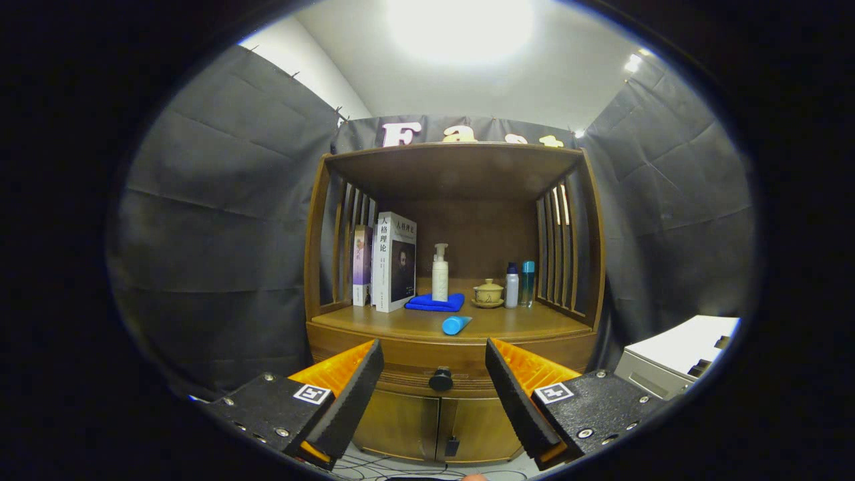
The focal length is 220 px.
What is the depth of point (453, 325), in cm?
32.1
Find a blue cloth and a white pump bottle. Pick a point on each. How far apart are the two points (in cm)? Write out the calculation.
Blue cloth: at (419, 302), depth ≈ 51.1 cm
White pump bottle: at (441, 266), depth ≈ 55.9 cm
Offset in the image plane ≈ 11.1 cm
Depth offset = 55.9 − 51.1 = 4.8 cm
Distance = √(offset in the image plane² + depth offset²) = √(11.1² + 4.8²) = 12.1 cm
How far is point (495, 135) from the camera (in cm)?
103.6
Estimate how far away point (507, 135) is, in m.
1.03
